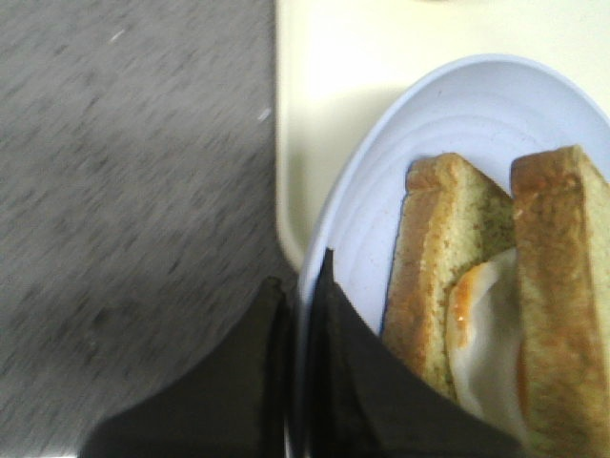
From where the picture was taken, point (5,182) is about 19.1 cm away.
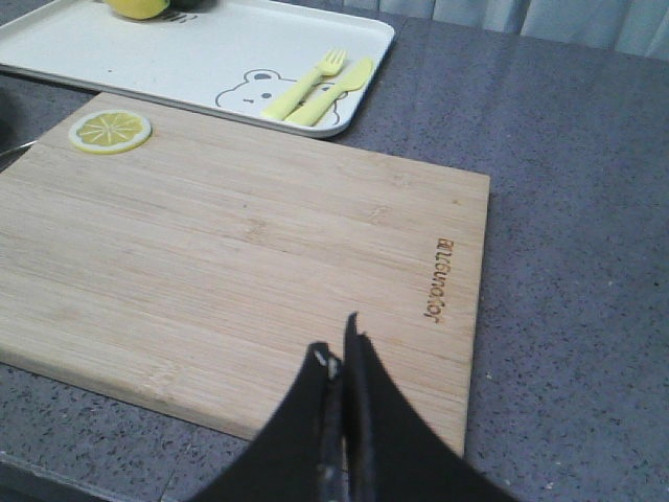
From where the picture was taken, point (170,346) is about 26.1 cm away.
